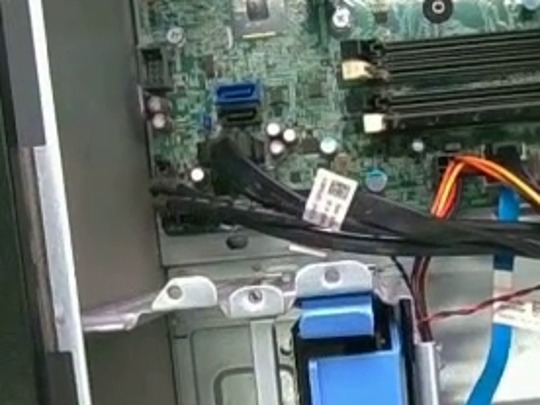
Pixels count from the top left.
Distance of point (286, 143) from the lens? ~32cm.
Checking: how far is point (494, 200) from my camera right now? ~30cm.
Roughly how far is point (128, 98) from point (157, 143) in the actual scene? ~3cm.
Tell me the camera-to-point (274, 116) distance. ~32cm.
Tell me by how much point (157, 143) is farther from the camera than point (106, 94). ~5cm.
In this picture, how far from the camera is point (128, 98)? ~31cm.
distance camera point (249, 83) ~32cm.
